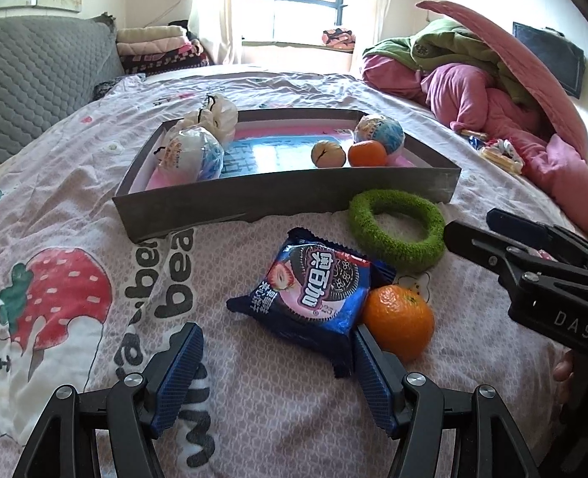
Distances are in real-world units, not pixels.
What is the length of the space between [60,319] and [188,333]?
0.299 ft

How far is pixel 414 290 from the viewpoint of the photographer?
0.149 m

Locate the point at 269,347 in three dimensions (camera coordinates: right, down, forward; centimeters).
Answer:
(-1.1, 5.1, 11.6)

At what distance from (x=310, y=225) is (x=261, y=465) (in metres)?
0.148

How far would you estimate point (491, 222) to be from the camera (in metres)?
0.166

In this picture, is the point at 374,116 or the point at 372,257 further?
the point at 374,116

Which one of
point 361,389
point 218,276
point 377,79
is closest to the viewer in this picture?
point 361,389

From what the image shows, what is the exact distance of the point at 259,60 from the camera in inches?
92.52

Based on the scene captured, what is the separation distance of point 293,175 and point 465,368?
0.520ft

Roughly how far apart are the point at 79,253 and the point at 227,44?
2724 mm

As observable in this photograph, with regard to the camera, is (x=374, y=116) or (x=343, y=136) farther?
(x=343, y=136)

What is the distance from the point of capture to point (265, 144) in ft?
0.982

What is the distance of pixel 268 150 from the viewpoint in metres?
0.279

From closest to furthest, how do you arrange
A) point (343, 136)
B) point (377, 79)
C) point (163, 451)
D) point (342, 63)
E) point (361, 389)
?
point (163, 451) < point (361, 389) < point (343, 136) < point (377, 79) < point (342, 63)

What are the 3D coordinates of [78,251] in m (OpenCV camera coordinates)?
(-0.147, 0.005, 0.134)

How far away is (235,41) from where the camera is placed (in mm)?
2024

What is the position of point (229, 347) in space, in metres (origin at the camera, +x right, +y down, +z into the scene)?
(-0.030, 0.051, 0.113)

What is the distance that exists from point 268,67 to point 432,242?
1.513 meters

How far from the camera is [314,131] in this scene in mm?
350

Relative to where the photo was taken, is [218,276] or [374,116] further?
[374,116]

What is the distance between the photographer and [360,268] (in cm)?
13.1

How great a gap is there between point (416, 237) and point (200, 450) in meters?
0.186

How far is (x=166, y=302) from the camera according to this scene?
0.127 meters
